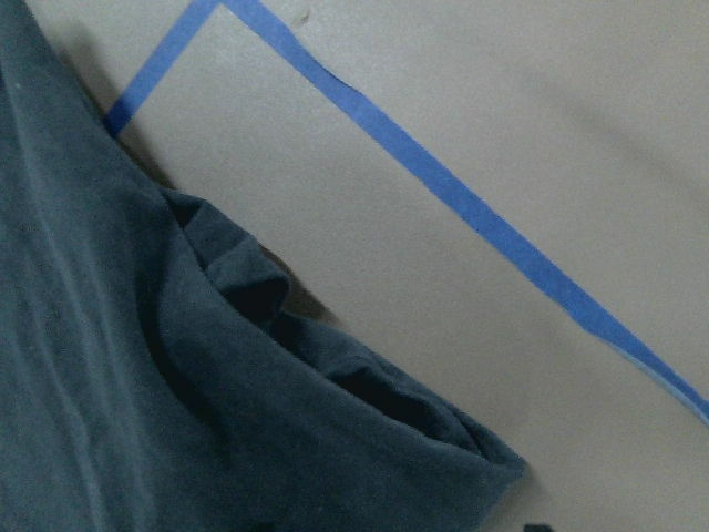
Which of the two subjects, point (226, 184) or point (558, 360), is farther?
point (226, 184)

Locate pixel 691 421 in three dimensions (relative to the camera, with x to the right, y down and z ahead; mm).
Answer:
(113, 53, 172)

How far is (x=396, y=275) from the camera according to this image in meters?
0.191

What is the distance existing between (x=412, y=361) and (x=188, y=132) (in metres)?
0.127

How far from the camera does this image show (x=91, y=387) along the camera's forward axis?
0.195m

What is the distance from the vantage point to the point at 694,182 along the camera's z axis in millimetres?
171

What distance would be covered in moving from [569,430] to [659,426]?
0.029 metres

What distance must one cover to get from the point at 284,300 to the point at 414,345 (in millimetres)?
52

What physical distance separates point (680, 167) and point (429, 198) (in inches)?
3.33

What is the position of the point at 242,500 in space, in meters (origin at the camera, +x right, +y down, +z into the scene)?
(-0.039, 0.082, 0.177)

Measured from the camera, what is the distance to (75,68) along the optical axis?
0.717 feet

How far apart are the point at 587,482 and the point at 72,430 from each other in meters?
0.194

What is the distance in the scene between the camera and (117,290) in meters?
0.177

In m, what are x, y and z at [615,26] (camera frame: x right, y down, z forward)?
(0.089, -0.082, 0.176)

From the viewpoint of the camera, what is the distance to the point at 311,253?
19.8cm

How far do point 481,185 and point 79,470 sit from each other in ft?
0.622

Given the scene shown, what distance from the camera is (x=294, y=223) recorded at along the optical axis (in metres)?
0.199

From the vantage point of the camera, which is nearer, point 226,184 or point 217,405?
point 217,405

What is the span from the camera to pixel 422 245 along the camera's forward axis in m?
0.189

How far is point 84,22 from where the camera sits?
0.218m
